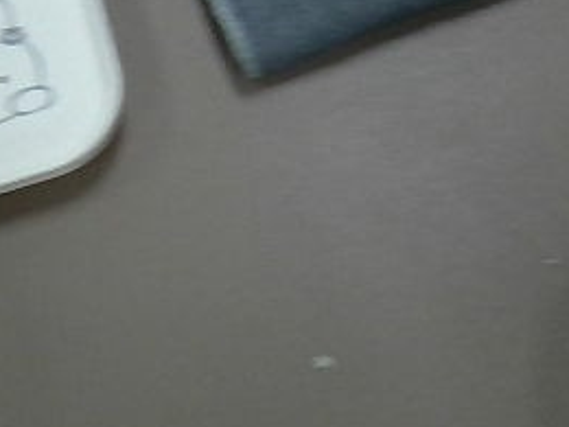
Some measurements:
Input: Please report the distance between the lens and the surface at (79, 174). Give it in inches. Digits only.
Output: 15.5
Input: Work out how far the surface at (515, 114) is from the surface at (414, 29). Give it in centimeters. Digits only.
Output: 5.2
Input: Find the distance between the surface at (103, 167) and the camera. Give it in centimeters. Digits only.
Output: 39.4
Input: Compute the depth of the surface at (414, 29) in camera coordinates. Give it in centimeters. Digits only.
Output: 40.8
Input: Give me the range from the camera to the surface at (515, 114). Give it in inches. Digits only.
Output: 15.3
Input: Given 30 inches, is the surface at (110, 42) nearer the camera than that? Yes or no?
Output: Yes
